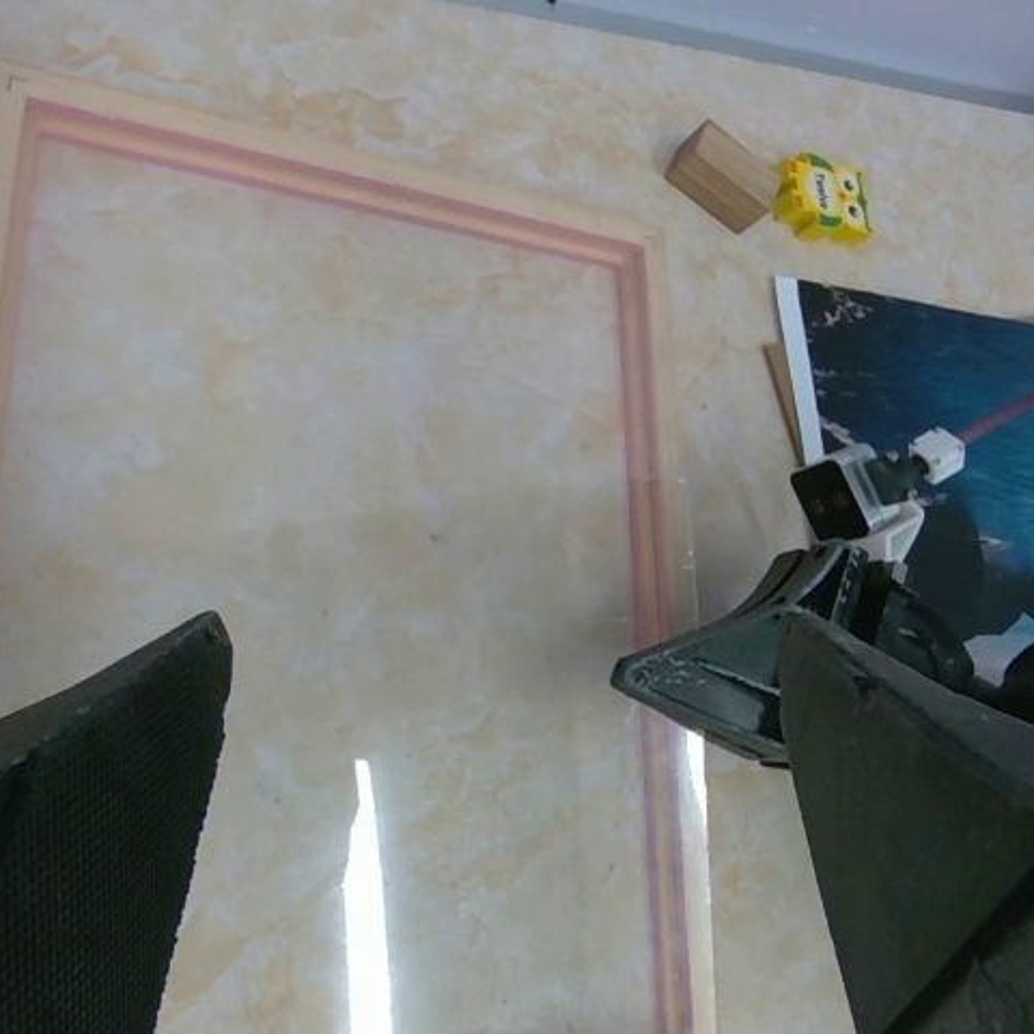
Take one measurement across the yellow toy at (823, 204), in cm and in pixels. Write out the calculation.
True size ≈ 5.3 cm
Edges: (821, 238), (827, 159)
Apparent size = sqrt((827 - 821)^2 + (238 - 159)^2) = 79 px
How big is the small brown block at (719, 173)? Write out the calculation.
True size ≈ 6.4 cm
Edges: (683, 145), (767, 210)
Apparent size = sqrt((767 - 683)^2 + (210 - 145)^2) = 106 px
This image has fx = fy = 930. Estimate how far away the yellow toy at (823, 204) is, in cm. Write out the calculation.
Distance = focal length * true size / apparent size = 930 * 5.3 / 79 = 62.4 cm
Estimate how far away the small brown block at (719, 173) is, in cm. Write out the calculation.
Distance = focal length * true size / apparent size = 930 * 6.4 / 106 = 56.2 cm
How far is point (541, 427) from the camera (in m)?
0.478
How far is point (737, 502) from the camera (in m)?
0.523
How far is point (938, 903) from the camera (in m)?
0.093
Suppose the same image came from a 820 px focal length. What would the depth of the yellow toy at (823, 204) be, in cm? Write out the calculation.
Distance = focal length * true size / apparent size = 820 * 5.3 / 79 = 55.0 cm
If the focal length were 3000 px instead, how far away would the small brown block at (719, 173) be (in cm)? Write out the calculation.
Distance = focal length * true size / apparent size = 3000 * 6.4 / 106 = 181.1 cm
